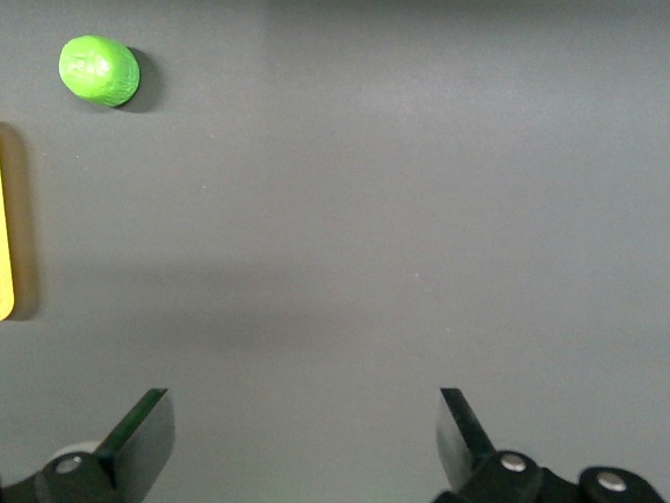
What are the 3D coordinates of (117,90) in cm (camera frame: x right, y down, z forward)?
(-24.4, -18.1, 49.4)

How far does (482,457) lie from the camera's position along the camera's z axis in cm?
11.3

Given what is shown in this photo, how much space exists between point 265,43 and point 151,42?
0.443 feet

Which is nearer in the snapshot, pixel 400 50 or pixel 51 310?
pixel 400 50

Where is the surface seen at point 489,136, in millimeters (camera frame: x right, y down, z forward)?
(183, -137, 534)

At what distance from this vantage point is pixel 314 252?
57.1cm

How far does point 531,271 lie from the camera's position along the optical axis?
0.572 metres

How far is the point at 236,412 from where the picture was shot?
0.628m

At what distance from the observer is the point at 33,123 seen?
541 millimetres

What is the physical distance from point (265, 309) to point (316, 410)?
162mm

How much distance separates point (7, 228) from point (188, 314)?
10.16 inches

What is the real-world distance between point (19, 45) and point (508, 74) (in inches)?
22.77

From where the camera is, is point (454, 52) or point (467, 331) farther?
point (467, 331)

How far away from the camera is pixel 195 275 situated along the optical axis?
0.582 metres

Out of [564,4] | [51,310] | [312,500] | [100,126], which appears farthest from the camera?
[312,500]

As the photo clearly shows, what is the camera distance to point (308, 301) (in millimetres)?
587

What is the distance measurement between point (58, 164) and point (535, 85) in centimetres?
58.7

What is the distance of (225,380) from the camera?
0.616 m

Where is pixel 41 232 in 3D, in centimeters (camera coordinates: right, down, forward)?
(-38.3, -2.4, 57.2)

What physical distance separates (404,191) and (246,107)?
21.5 cm

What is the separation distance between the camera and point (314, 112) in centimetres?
53.1

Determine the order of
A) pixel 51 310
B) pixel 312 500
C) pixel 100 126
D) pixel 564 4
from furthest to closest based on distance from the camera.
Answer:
1. pixel 312 500
2. pixel 51 310
3. pixel 100 126
4. pixel 564 4
